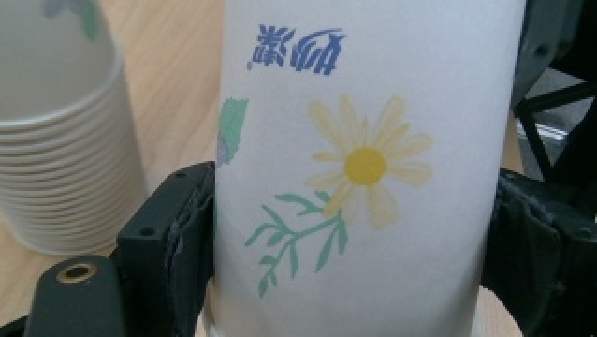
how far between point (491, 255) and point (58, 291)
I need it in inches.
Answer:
3.5
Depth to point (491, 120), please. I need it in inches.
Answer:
2.8
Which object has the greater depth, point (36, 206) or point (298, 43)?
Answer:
point (36, 206)
